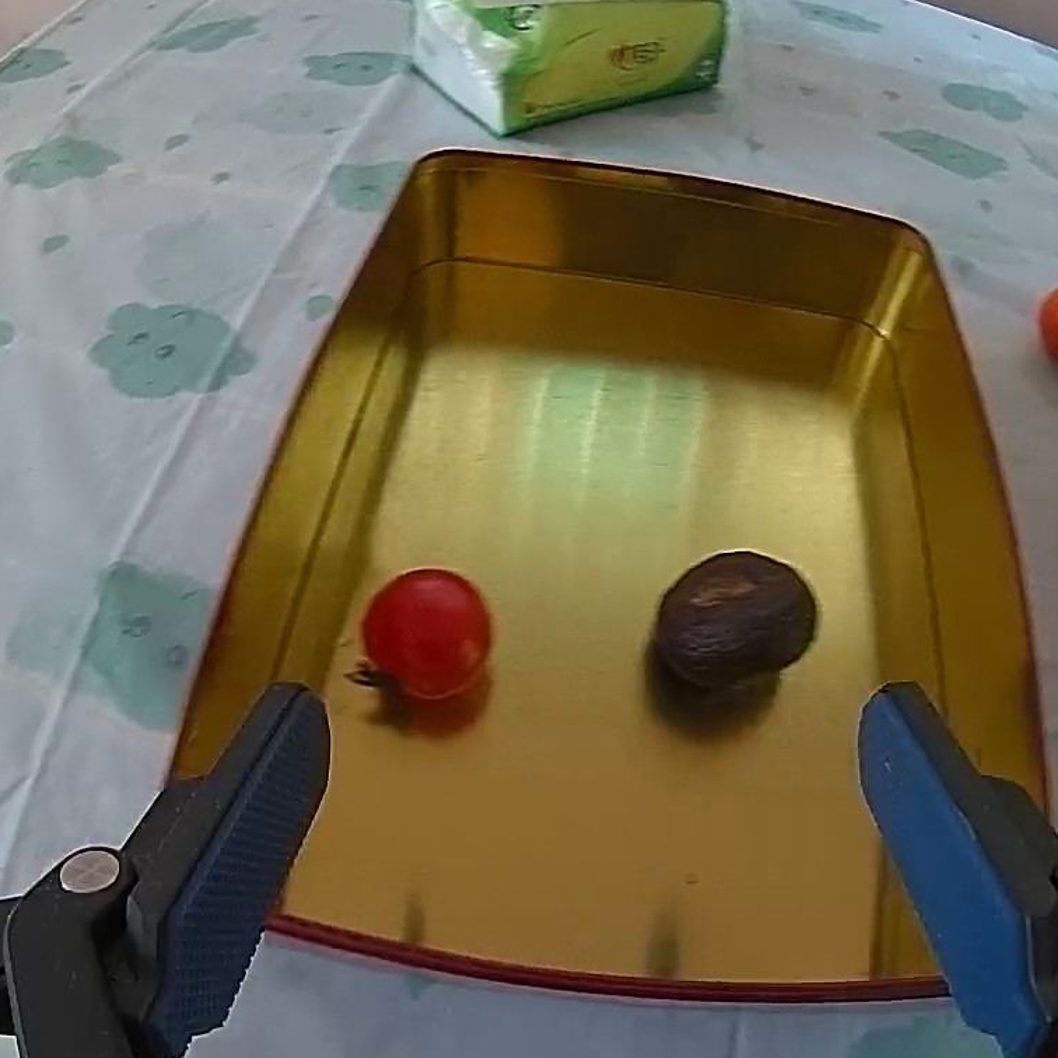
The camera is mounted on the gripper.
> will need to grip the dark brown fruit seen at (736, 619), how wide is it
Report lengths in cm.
4.3 centimeters
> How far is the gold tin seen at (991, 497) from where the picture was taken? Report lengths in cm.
20.5 centimeters
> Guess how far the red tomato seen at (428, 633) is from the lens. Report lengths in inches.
7.5 inches
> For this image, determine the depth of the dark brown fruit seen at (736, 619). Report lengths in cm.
19.7 centimeters
